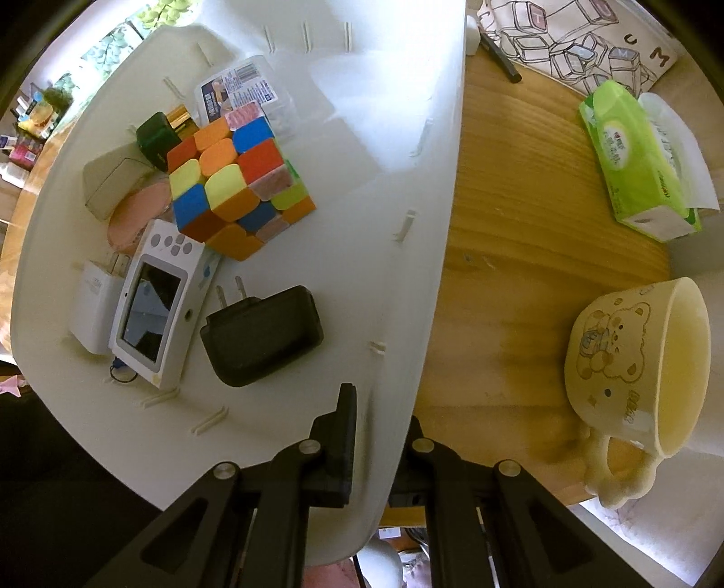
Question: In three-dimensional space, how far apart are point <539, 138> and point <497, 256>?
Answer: Around 28.2cm.

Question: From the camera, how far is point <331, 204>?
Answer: Around 33.7cm.

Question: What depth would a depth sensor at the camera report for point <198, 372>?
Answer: Around 31.8cm.

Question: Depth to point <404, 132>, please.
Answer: Around 34.2cm.

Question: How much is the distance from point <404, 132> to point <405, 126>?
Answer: Around 1.3cm.

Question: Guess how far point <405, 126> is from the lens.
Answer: Around 34.2cm.

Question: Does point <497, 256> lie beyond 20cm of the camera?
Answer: Yes.

